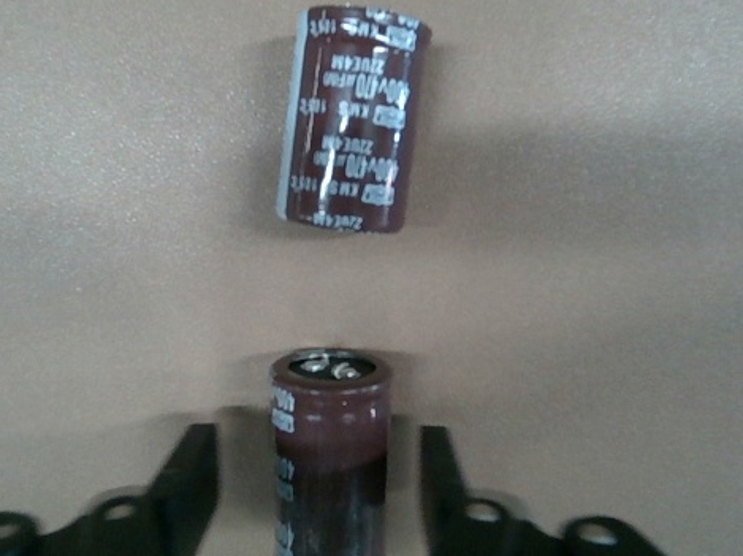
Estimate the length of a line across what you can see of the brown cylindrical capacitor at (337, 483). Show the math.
Real span ≈ 2.5 cm
Opposite edges: (278, 483), (384, 483)
Apparent span = 384 − 278 = 106 px
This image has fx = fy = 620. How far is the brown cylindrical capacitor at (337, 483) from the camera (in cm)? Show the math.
Distance from the camera = focal length × real span ÷ apparent span = 620 × 2.5 ÷ 106 = 14.6 cm
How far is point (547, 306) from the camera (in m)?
0.161
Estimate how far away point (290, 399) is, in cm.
13.9
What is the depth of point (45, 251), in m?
0.160
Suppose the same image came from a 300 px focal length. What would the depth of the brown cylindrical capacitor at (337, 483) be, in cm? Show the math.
Distance from the camera = focal length × real span ÷ apparent span = 300 × 2.5 ÷ 106 = 7.1 cm
